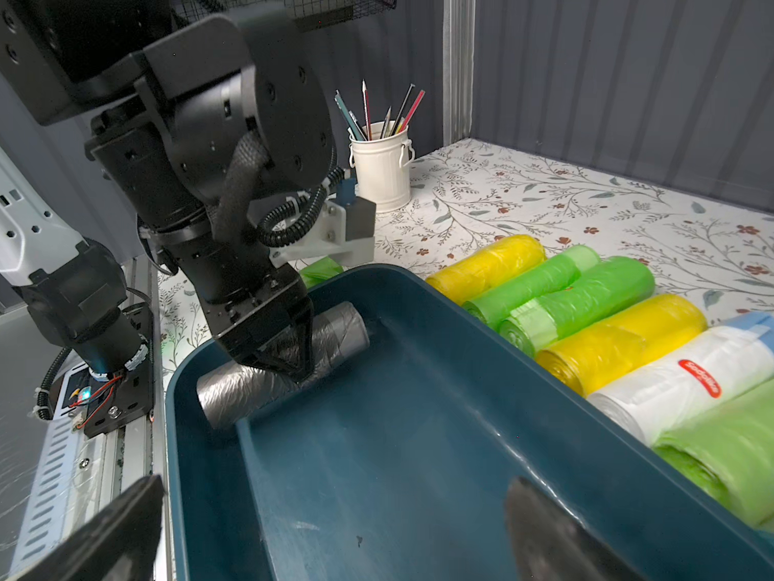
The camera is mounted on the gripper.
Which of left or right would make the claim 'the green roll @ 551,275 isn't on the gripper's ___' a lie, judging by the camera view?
right
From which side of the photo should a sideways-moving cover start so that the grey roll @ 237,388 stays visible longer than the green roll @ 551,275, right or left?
right
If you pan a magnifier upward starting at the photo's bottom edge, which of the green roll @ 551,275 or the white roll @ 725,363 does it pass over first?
the white roll
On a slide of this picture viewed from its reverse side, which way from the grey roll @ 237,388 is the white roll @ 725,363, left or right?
left
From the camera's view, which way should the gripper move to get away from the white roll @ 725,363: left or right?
left
